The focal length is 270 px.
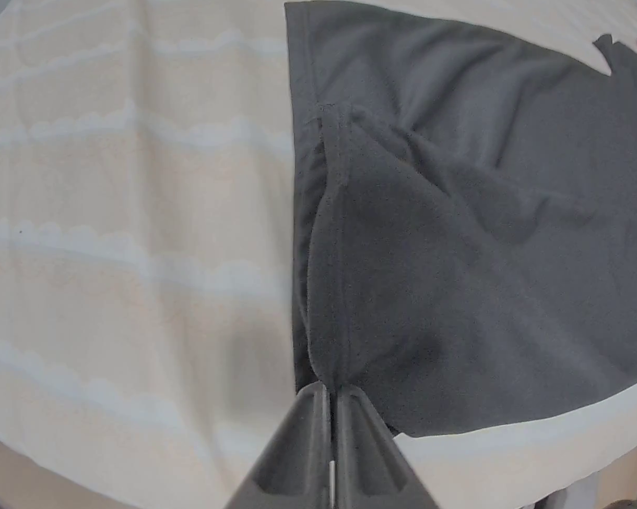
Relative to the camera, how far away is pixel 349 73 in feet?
0.458

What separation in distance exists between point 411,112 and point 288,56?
0.277 feet

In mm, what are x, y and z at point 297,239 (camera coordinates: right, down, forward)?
(-9, -7, 124)

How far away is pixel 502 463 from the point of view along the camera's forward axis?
0.366ft

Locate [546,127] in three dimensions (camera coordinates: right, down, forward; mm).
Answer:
(168, -94, 149)

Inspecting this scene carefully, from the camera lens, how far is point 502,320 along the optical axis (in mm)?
126

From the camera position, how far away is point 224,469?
10.7cm

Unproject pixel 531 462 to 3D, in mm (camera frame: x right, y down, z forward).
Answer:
(128, 129, 112)

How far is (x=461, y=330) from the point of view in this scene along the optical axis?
124mm

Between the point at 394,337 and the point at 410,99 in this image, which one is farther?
the point at 410,99

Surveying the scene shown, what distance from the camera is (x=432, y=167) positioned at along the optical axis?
130mm

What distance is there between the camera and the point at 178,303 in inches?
4.70

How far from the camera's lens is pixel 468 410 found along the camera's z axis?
11.8 cm

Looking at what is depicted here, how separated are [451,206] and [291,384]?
0.117 m

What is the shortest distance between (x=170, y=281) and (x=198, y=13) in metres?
0.203

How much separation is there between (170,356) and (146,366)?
1.5 centimetres

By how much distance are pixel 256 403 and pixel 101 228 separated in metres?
0.121

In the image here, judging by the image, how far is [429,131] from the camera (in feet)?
0.449

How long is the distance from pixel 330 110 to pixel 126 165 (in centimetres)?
11.7

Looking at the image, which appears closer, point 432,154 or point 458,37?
point 432,154
